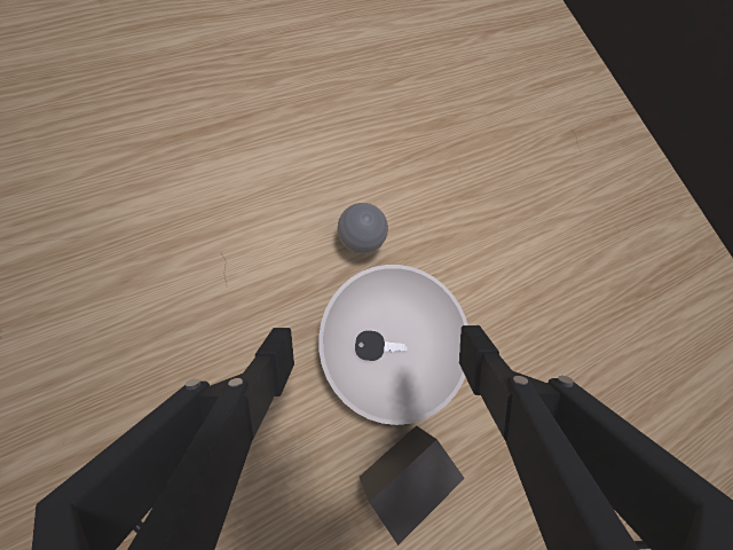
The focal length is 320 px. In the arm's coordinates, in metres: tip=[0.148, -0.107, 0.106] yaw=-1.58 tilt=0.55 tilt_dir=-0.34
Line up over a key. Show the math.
Key: at (375, 346)
Spot straight below the gripper: (353, 348)
Gap right in the picture ≈ 0.016 m
Gap up in the picture ≈ 0.002 m
Picture right, in the arm's axes = (cos(yaw), sin(yaw)) = (cos(-1.58), sin(-1.58)) = (-0.009, -1.000)
Picture up, in the arm's axes = (-sin(yaw), cos(yaw)) = (1.000, -0.009)
Move = gap right × picture right + gap up × picture up = 0.016 × (-0.009, -1.000) + 0.002 × (1.000, -0.009) = (0.002, -0.016) m
Target = tip + move = (0.148, -0.107) + (0.002, -0.016) = (0.150, -0.123) m
Distance to move = √(0.002² + (-0.016)²) = 0.016 m
Lined up already (within 0.02 m)? 0.016 < 0.02, so yes
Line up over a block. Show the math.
Block: at (410, 481)
Spot straight below the gripper: (353, 348)
Gap right in the picture ≈ 0.031 m
Gap up in the picture ≈ -0.079 m
Picture right, in the arm's axes = (cos(yaw), sin(yaw)) = (cos(-1.58), sin(-1.58)) = (-0.009, -1.000)
Picture up, in the arm's axes = (-sin(yaw), cos(yaw)) = (1.000, -0.009)
Move = gap right × picture right + gap up × picture up = 0.031 × (-0.009, -1.000) + (-0.079) × (1.000, -0.009) = (-0.079, -0.030) m
Target = tip + move = (0.148, -0.107) + (-0.079, -0.030) = (0.069, -0.137) m
Distance to move = √((-0.079)² + (-0.030)²) = 0.085 m
Lined up already (within 0.02 m)? 0.085 ≥ 0.02, so no
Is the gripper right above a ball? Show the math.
Ball: at (362, 228)
Spot straight below the gripper: (353, 348)
Gap right in the picture ≈ 0.002 m
Gap up in the picture ≈ 0.085 m
Picture right, in the arm's axes = (cos(yaw), sin(yaw)) = (cos(-1.58), sin(-1.58)) = (-0.009, -1.000)
Picture up, in the arm's axes = (-sin(yaw), cos(yaw)) = (1.000, -0.009)
Move = gap right × picture right + gap up × picture up = 0.002 × (-0.009, -1.000) + 0.085 × (1.000, -0.009) = (0.085, -0.003) m
Target = tip + move = (0.148, -0.107) + (0.085, -0.003) = (0.233, -0.110) m
Distance to move = √(0.085² + (-0.003)²) = 0.085 m
Lined up (within 0.02 m)? 0.085 ≥ 0.02, so no
